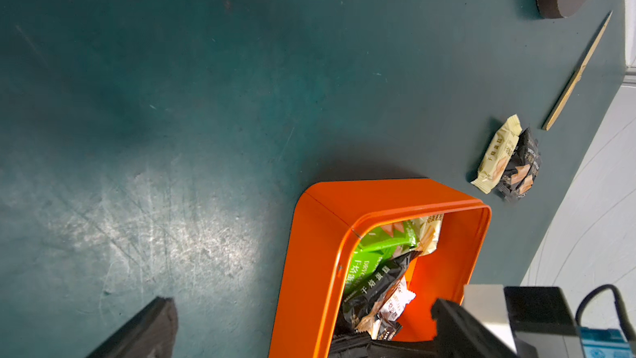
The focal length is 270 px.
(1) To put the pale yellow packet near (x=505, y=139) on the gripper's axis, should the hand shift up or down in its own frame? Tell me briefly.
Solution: You'd move down.
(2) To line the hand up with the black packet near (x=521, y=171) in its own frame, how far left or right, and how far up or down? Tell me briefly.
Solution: It's 28.4cm to the right and 8.4cm down.
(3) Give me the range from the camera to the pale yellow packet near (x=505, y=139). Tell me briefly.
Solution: Roughly 32.2cm from the viewpoint.
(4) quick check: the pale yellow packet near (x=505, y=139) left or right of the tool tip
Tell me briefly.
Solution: From what I can see, right.
